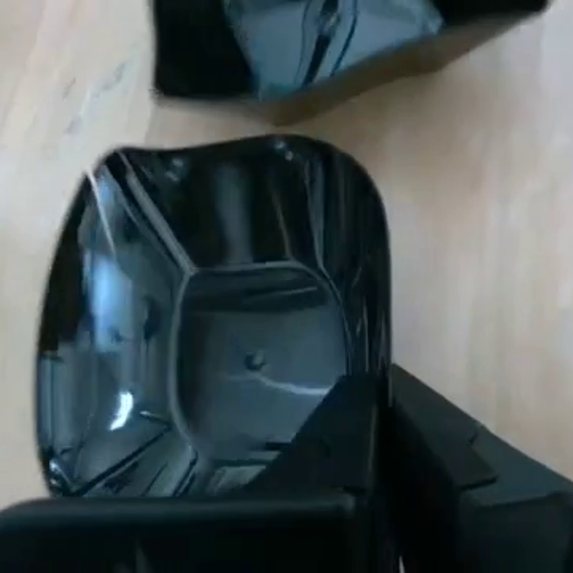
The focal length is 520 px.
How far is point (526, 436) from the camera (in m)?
0.112
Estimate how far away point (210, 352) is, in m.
0.117
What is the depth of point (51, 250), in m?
0.137
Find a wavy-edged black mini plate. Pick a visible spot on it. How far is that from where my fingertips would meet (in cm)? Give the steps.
Where the fingertips would meet: at (368, 381), depth ≈ 11.0 cm
Wavy-edged black mini plate: at (215, 300), depth ≈ 11.9 cm
Ahead = object depth − fingertip depth = 11.9 − 11.0 = 0.9 cm
Right of the fingertips ≈ -3.4 cm
Down from the fingertips ≈ -1.7 cm
Total distance = √(ahead² + right² + down²) = √(0.9² + (-3.4)² + (-1.7)²) = 3.9 cm
